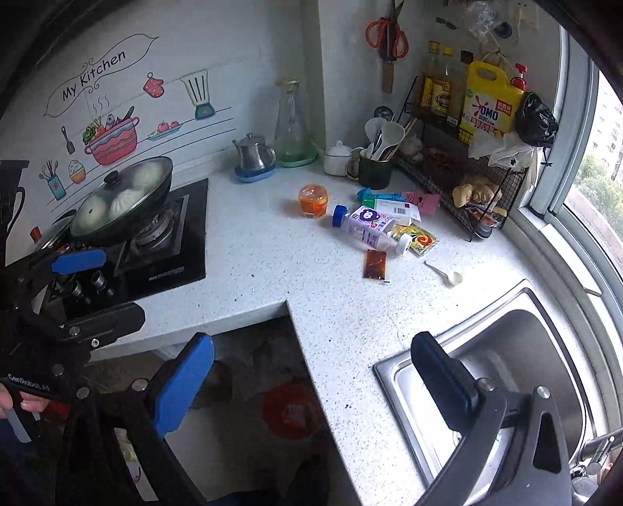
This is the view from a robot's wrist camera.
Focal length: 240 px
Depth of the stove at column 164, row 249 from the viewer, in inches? Roughly 18 inches.
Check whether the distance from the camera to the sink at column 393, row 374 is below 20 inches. Yes.
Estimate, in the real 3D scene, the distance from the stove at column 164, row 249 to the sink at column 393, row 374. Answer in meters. Roughly 0.50 meters.
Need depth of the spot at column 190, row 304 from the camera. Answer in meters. Roughly 0.37 meters.
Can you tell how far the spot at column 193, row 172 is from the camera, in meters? Roughly 0.65 meters.
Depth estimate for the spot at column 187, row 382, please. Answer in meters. Roughly 0.08 meters.
